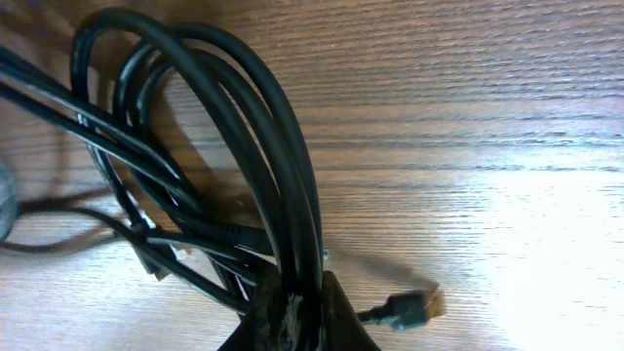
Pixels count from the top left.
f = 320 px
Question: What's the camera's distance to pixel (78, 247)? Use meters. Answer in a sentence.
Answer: Along the camera's viewing axis, pixel (78, 247) is 0.191 meters out.

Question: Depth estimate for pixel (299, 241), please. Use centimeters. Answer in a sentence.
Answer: The camera is separated from pixel (299, 241) by 8.4 centimeters.

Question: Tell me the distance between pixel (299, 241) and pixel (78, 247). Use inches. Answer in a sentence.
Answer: The vector from pixel (299, 241) to pixel (78, 247) has a length of 7.0 inches.

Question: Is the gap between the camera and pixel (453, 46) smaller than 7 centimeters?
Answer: no

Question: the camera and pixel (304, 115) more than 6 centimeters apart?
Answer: yes

